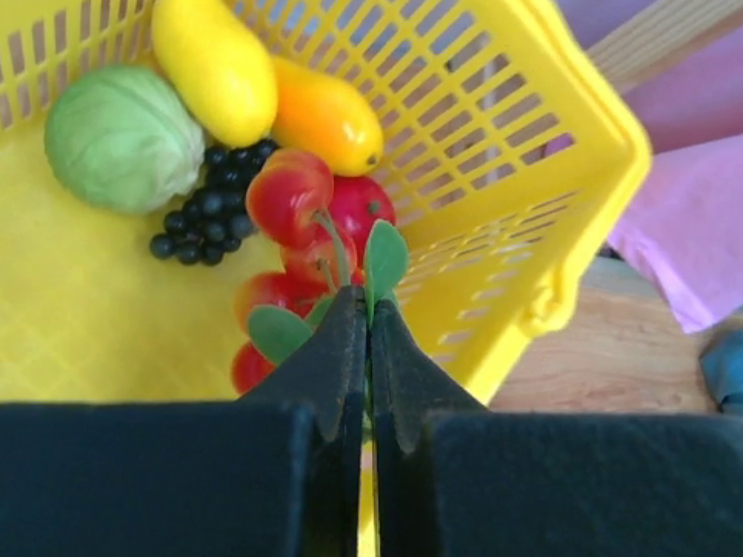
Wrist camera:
Query: i wonder if the food near (123, 145) is wider than 17 cm
Return JSON.
Result: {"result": false}
Query: depth of the food near (123, 145)
Report lengths in centimetres. Return JSON.
Result: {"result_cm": 36.7}
